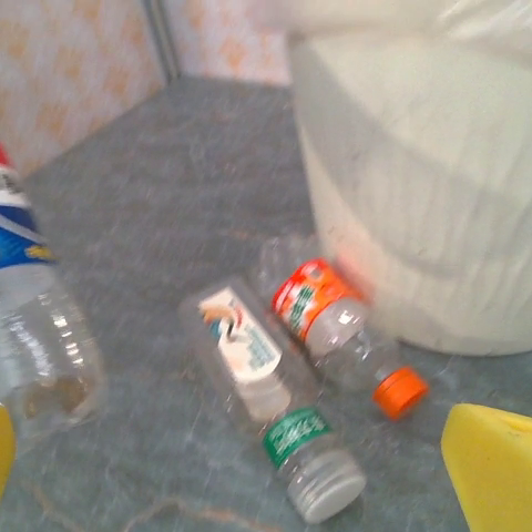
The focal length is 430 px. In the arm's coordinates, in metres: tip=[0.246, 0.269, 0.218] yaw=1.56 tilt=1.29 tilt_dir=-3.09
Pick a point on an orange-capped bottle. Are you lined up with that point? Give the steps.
Orange-capped bottle: at (316, 304)
Going straight down, the gripper lands: below the picture
Gap right in the picture ≈ 0.030 m
Gap up in the picture ≈ 0.150 m
Picture right, in the arm's axes = (cos(yaw), sin(yaw)) = (cos(1.56), sin(1.56)) = (0.011, 1.000)
Picture up, in the arm's axes = (-sin(yaw), cos(yaw)) = (-1.000, 0.011)
Move = gap right × picture right + gap up × picture up = 0.030 × (0.011, 1.000) + 0.150 × (-1.000, 0.011) = (-0.150, 0.032) m
New position = tip + move = (0.246, 0.269) + (-0.150, 0.032) = (0.096, 0.301) m
Length of the move = √((-0.150)² + 0.032²) = 0.153 m
Lined up (within 0.02 m)? 0.153 ≥ 0.02, so no
